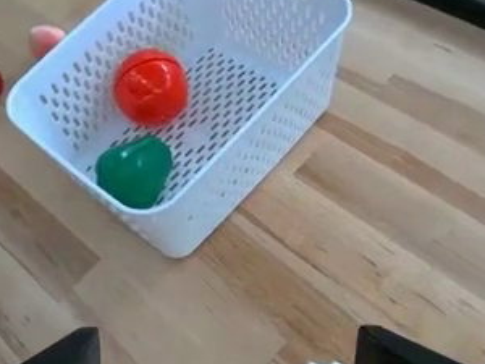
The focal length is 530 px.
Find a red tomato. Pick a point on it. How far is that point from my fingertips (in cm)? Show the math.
Where the fingertips would meet: pixel (235, 348), depth ~ 10.9 cm
Red tomato: pixel (149, 84), depth ~ 37.3 cm
Forward = object depth - fingertip depth = 37.3 - 10.9 = 26.4 cm
Right of the fingertips ~ -3.6 cm
Down from the fingertips ~ -14.2 cm
Total distance = sqrt(forward**2 + right**2 + down**2) = sqrt(26.4**2 + (-3.6)**2 + (-14.2)**2) = 30.2 cm
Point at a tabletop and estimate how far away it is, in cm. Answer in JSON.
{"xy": [434, 209], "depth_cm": 34.2}
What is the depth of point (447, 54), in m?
0.390
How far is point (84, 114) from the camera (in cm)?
39.4
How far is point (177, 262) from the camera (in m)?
0.364
